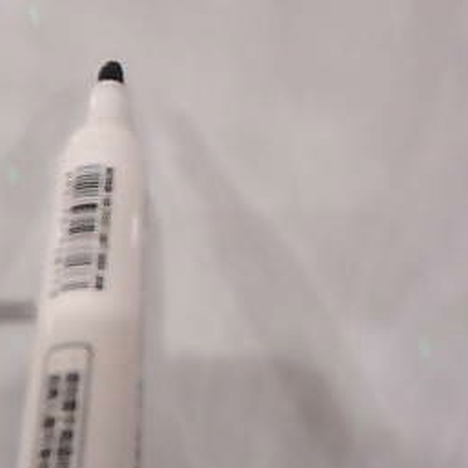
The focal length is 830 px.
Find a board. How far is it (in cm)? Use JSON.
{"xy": [456, 219], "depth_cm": 15.7}
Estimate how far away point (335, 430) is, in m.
0.176
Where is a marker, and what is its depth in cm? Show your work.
Position in the image: (75, 403)
Edge pixels: (27, 392), (141, 402)
Apparent span = sqrt((141 - 27)^2 + (402 - 392)^2) = 114 px
Physical span: about 1.5 cm
Distance from the camera = focal length * physical span / apparent span = 830 * 1.5 / 114 = 10.9 cm
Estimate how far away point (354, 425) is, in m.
0.174
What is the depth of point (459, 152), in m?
0.153
